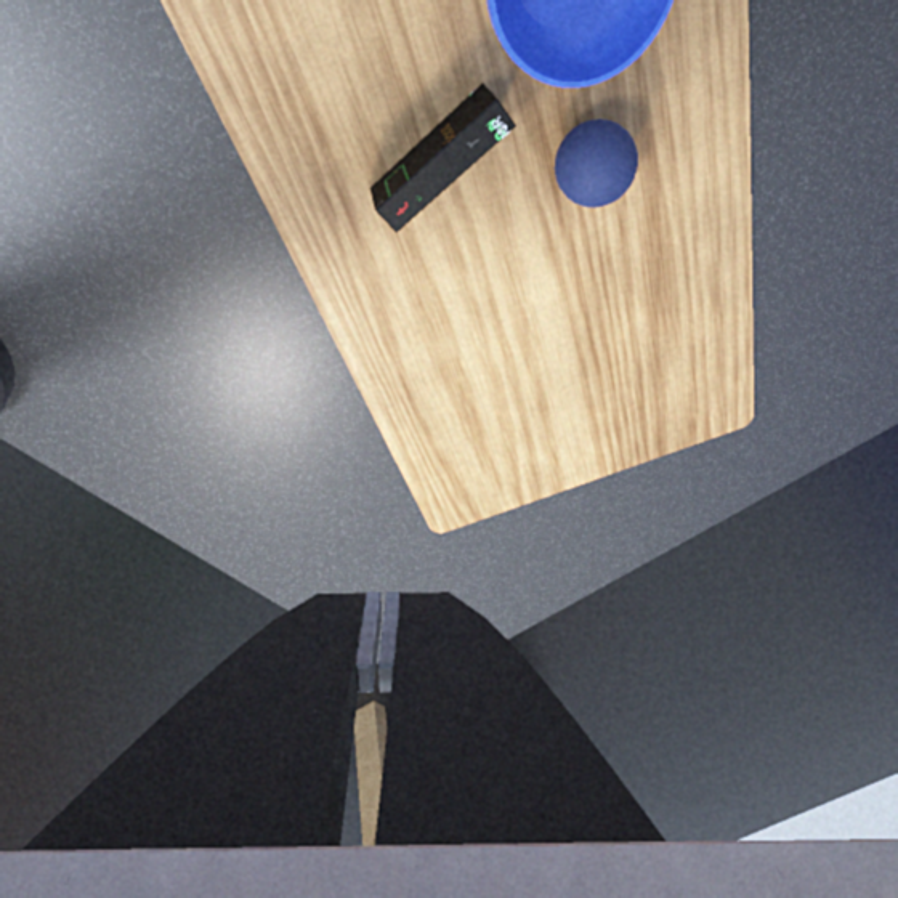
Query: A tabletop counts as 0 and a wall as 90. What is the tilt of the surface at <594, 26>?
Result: 36 deg
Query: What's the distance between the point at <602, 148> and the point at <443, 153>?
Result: 7.8 centimetres
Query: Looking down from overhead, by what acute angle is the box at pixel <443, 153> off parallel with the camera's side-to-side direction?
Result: 39 deg
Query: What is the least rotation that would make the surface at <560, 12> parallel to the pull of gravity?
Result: 90 deg
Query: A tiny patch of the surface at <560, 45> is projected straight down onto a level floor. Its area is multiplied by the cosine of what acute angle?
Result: 39 deg
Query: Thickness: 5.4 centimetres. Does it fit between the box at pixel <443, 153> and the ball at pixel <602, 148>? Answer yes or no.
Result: no
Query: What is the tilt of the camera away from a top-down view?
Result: 41 deg
